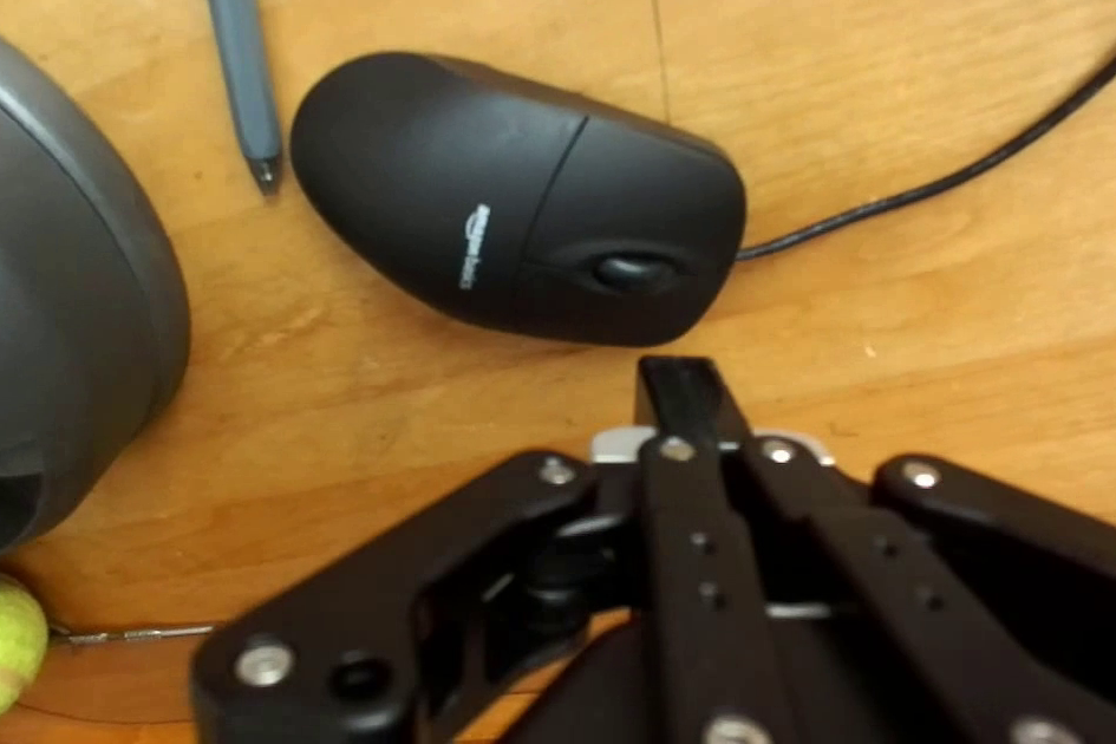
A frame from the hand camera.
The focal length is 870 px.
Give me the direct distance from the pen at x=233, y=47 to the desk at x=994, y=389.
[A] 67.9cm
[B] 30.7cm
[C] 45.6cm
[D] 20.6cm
[D]
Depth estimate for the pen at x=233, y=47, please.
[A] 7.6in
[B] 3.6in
[A]
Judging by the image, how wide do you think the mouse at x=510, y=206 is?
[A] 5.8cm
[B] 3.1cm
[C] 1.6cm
[A]
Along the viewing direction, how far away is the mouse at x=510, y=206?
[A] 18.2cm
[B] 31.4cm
[A]
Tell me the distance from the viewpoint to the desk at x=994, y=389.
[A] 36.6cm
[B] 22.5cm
[B]
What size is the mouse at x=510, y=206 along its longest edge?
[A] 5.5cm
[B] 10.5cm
[B]
